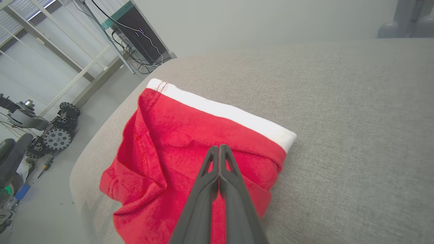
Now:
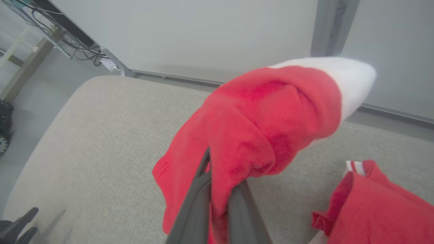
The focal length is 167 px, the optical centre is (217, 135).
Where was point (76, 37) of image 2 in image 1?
[143, 54]
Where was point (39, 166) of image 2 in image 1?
[120, 119]
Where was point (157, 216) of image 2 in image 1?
hidden
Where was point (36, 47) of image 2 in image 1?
[107, 67]
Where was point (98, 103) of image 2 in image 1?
[179, 68]
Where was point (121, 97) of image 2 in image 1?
[202, 60]
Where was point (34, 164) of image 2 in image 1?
[114, 119]
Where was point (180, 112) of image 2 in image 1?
[265, 56]
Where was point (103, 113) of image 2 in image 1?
[185, 73]
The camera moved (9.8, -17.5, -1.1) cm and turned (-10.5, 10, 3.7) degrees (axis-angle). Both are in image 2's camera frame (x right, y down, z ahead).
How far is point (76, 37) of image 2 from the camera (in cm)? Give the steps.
In image 1: (143, 54)
Lens distortion: too large to triangulate
Estimated depth: about 113.7 cm
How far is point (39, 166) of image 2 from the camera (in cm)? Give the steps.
In image 1: (120, 119)
Lens distortion: too large to triangulate
Estimated depth: about 38.8 cm
